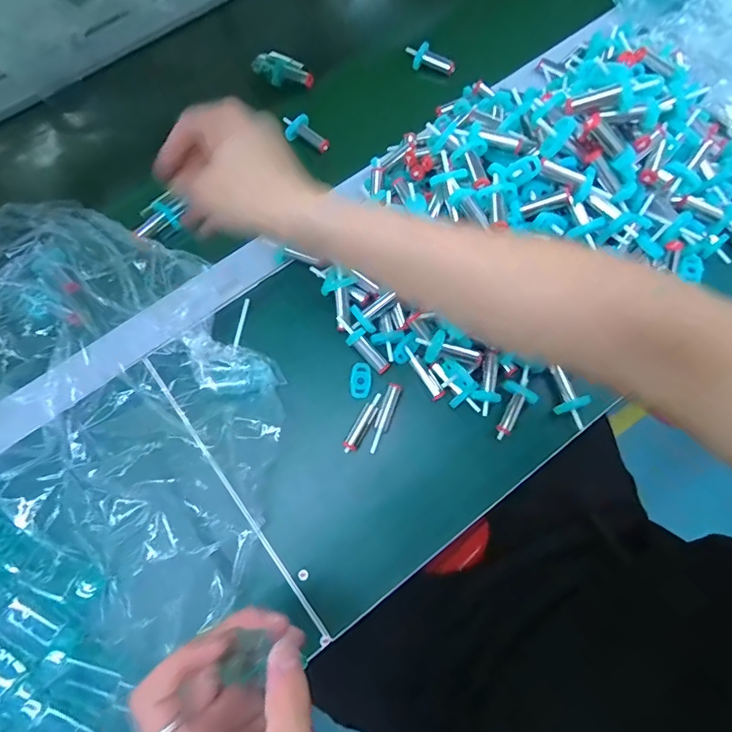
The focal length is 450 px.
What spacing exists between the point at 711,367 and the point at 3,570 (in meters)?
0.517

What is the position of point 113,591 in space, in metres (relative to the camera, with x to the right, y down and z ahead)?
(-0.203, 0.181, 0.361)

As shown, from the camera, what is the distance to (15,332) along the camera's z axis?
1.351ft

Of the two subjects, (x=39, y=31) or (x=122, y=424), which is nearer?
(x=122, y=424)

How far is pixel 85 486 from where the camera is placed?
369 mm

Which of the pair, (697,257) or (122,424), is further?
(697,257)

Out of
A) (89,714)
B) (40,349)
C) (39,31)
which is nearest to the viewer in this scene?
(89,714)

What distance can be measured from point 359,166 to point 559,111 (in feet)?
2.201

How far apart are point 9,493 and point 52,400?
0.080 m

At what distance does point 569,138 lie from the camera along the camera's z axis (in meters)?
0.359

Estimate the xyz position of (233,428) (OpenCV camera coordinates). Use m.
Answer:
(-0.107, 0.050, 0.362)

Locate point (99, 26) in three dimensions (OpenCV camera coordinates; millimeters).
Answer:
(-302, -385, 509)

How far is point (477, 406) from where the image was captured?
0.402 m

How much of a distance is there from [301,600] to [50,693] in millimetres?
192

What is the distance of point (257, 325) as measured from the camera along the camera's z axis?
0.435 meters

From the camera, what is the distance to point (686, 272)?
0.438 meters

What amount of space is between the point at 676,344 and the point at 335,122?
849 mm

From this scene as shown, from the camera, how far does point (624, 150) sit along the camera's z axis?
35.7 cm

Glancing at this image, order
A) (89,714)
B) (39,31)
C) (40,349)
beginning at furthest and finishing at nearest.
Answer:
(39,31) > (40,349) > (89,714)

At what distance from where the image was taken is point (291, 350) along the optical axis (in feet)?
1.465

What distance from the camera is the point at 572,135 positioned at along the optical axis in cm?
35.8

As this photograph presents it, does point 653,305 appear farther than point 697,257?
No

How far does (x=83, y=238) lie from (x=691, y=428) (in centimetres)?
52.1
